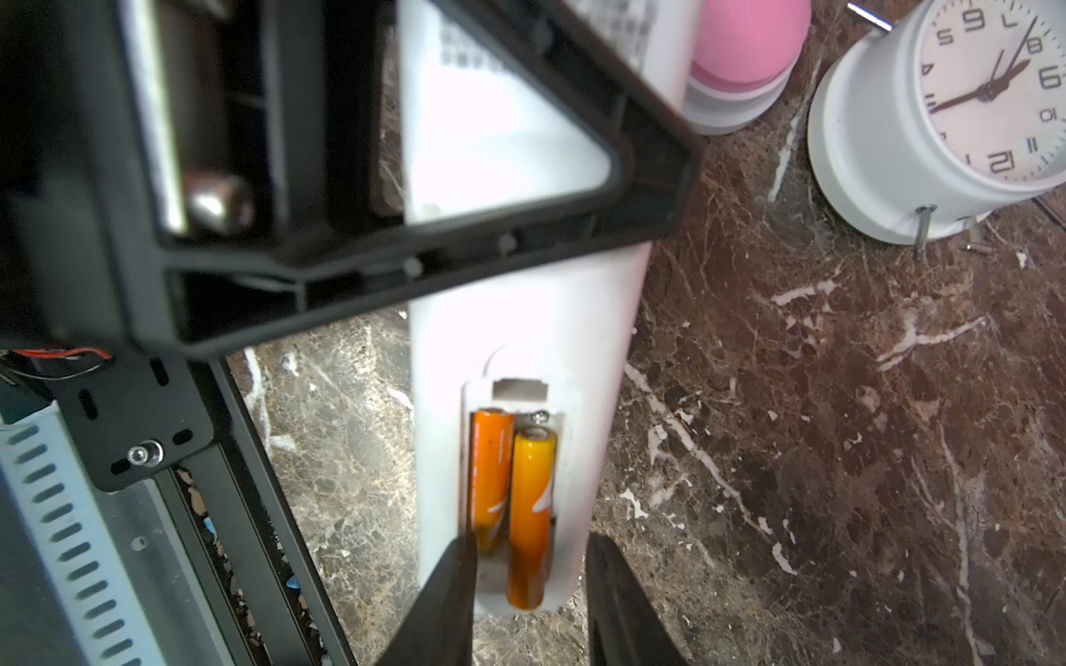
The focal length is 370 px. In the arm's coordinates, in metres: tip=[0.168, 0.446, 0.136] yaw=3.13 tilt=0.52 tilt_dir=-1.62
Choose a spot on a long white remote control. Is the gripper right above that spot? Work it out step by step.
Long white remote control: at (536, 322)
Spot straight below the gripper: (524, 558)
Error right in the picture ≈ 0.002 m
Error up in the picture ≈ 0.054 m
Picture right, in the arm's axes = (cos(yaw), sin(yaw)) = (cos(3.13), sin(3.13)) = (-1.000, 0.012)
Picture up, in the arm's axes = (-sin(yaw), cos(yaw)) = (-0.012, -1.000)
Move = error right * picture right + error up * picture up = 0.002 * (-1.000, 0.012) + 0.054 * (-0.012, -1.000) = (-0.003, -0.054) m
New position = tip + move = (0.168, 0.446) + (-0.003, -0.054) = (0.165, 0.392) m
Distance to move = sqrt((-0.003)^2 + (-0.054)^2) = 0.054 m
Lined up (within 0.02 m)? 0.054 >= 0.02, so no
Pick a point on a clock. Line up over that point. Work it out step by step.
Clock: at (945, 115)
Spot straight below the gripper: (524, 558)
Error right in the picture ≈ 0.201 m
Error up in the picture ≈ 0.155 m
Picture right, in the arm's axes = (cos(yaw), sin(yaw)) = (cos(3.13), sin(3.13)) = (-1.000, 0.012)
Picture up, in the arm's axes = (-sin(yaw), cos(yaw)) = (-0.012, -1.000)
Move = error right * picture right + error up * picture up = 0.201 * (-1.000, 0.012) + 0.155 * (-0.012, -1.000) = (-0.203, -0.153) m
New position = tip + move = (0.168, 0.446) + (-0.203, -0.153) = (-0.035, 0.293) m
Distance to move = sqrt((-0.203)^2 + (-0.153)^2) = 0.254 m
Lined up before moving (within 0.02 m)? 0.254 >= 0.02, so no
